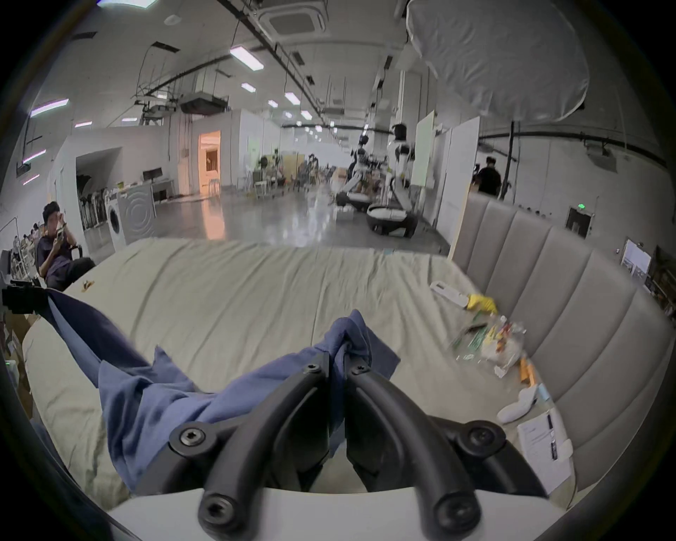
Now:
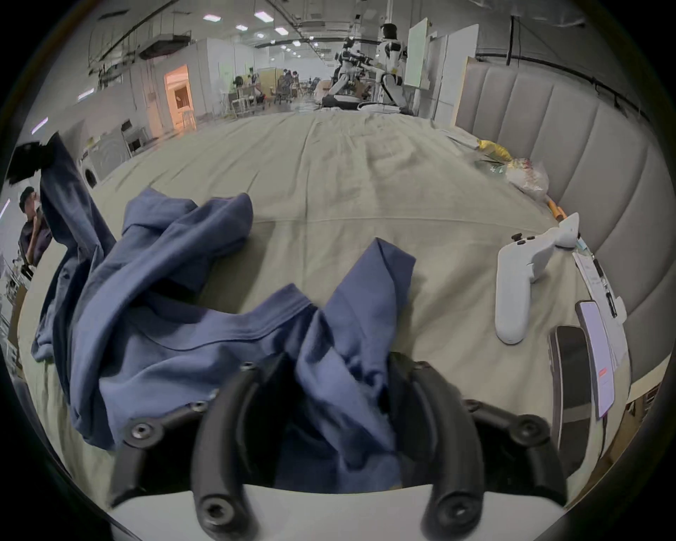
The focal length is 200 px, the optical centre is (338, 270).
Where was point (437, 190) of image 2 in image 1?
hidden
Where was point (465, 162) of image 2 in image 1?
[444, 348]
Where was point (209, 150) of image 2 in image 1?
[230, 305]
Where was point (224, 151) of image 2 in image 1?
[245, 319]
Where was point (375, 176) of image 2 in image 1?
hidden
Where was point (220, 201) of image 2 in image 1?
hidden
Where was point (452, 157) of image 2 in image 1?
[434, 343]
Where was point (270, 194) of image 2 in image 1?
hidden
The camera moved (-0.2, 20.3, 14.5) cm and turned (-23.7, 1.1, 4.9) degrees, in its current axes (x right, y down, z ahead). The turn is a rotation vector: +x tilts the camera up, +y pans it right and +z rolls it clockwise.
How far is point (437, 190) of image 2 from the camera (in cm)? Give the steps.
In image 1: hidden, so can't triangulate
Depth ~ 23.5 cm
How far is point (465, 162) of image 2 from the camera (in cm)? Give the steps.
In image 1: (444, 348)
Lens distortion: too large to triangulate
Depth ~ 31.7 cm
